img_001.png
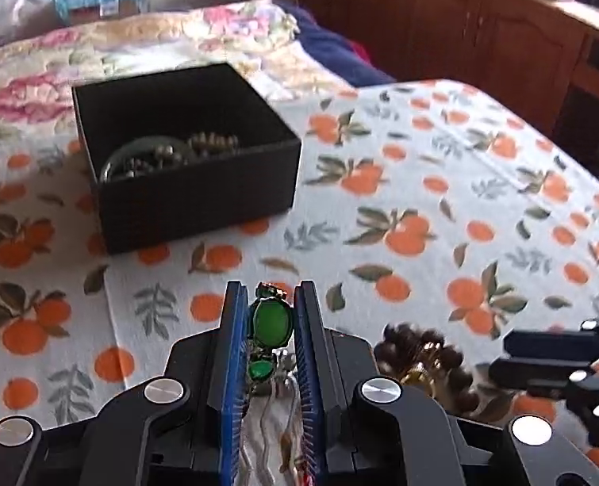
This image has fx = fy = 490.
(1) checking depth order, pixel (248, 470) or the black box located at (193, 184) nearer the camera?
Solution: Pixel (248, 470)
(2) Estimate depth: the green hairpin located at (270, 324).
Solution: 5 in
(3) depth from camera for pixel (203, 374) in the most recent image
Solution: 3 in
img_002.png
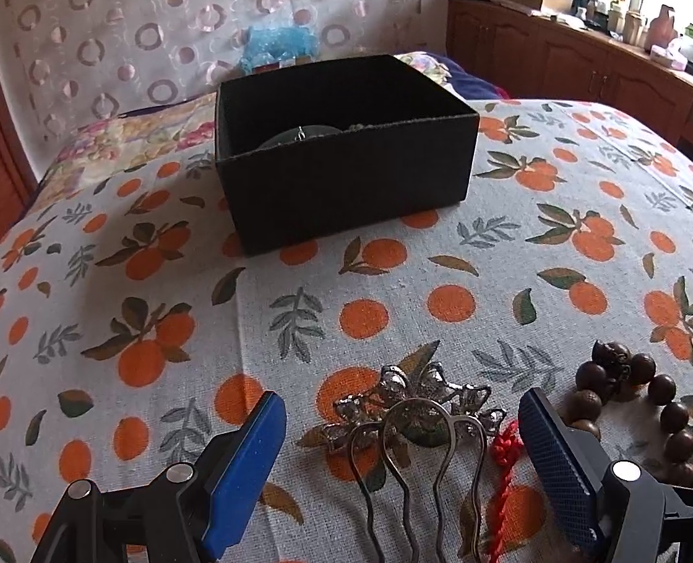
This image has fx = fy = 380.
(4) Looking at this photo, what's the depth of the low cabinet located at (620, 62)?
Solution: 36 in
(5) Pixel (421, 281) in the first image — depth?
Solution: 12 in
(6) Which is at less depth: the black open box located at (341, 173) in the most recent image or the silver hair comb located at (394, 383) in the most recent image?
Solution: The silver hair comb
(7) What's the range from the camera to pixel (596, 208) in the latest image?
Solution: 8 in
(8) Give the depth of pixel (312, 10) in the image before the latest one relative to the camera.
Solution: 84 in
